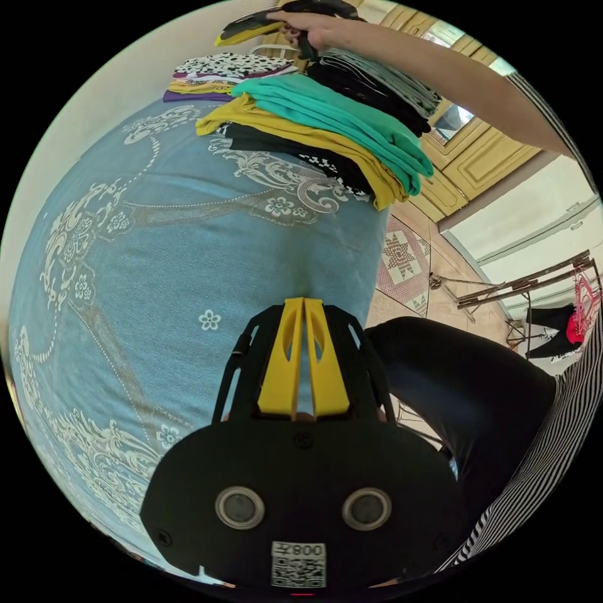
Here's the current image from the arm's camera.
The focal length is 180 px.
<question>Which one is farther, camera-wise: the point at [353, 245] or the point at [289, 276]?
1) the point at [289, 276]
2) the point at [353, 245]</question>
<answer>2</answer>
<question>What's the depth to the point at [187, 361]?
1) 28.3 centimeters
2) 15.8 centimeters</question>
<answer>2</answer>
<question>What is the true 3D distance from the point at [245, 284] to the point at [207, 198]?
1) 3.7 centimeters
2) 7.3 centimeters
3) 14.6 centimeters
4) 1.8 centimeters</question>
<answer>3</answer>
